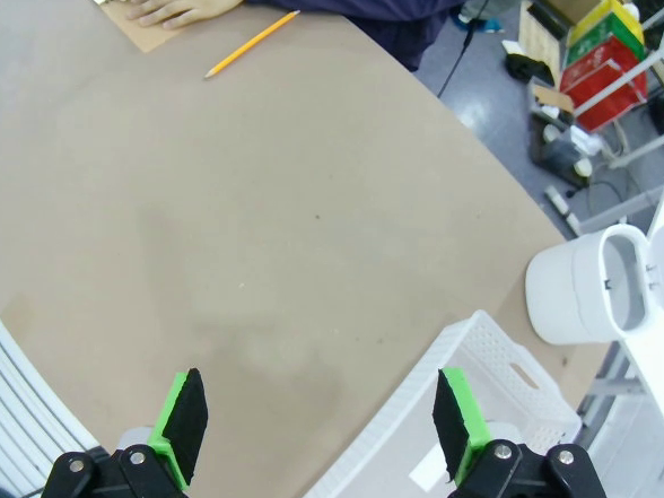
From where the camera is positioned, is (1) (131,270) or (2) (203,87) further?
(2) (203,87)

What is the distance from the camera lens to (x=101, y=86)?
0.425m

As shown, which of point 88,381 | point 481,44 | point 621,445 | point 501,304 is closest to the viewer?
point 88,381

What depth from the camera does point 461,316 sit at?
18.45 inches

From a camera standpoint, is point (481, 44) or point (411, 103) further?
point (481, 44)

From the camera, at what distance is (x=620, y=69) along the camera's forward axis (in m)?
1.422

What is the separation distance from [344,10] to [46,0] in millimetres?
458

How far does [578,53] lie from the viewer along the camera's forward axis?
1748mm

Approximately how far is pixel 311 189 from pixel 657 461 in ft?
5.210

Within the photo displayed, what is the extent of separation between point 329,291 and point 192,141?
22.8cm

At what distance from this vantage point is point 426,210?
489mm

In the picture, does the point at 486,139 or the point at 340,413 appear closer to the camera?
the point at 340,413

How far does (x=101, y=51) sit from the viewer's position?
0.435 m

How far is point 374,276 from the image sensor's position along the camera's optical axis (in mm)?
453

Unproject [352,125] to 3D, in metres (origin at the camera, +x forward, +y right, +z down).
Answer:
(0.492, 0.026, -0.152)

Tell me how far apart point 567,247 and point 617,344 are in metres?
1.560

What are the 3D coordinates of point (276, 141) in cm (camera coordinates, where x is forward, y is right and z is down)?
(46.2, -6.4, -12.4)

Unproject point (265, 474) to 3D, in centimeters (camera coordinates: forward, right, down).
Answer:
(37.5, -6.8, 23.2)

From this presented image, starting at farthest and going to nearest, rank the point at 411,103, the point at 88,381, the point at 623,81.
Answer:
the point at 623,81, the point at 411,103, the point at 88,381

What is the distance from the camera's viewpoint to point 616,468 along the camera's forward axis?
1.172 meters

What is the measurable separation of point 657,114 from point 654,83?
1.000 ft

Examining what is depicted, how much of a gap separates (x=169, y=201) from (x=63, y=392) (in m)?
0.235

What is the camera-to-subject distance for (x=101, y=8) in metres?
0.446
